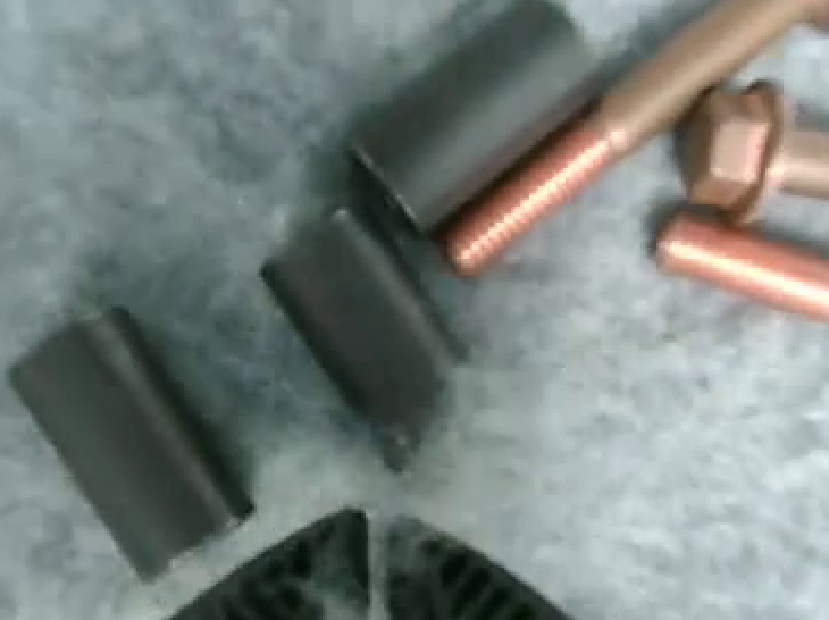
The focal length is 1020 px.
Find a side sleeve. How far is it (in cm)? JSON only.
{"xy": [128, 439], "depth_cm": 13.5}
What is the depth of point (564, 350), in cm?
15.3
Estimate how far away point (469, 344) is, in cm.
15.1
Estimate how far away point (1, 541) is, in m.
0.145
